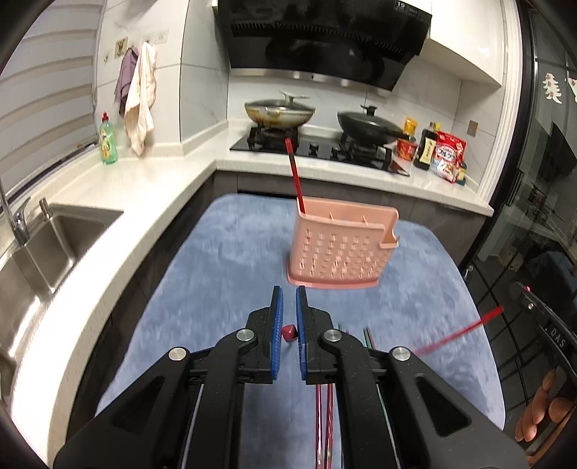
Range to the surface at (355, 292) (m)?
Approximately 0.400 meters

Range to the surface at (384, 200) (m)?
Approximately 0.811 meters

Range to the surface at (207, 321) (m)?
Approximately 0.313 meters

Range to the surface at (126, 325) (m)?
Approximately 0.307 meters

Range to the surface at (207, 60) (m)?
Approximately 0.689 meters

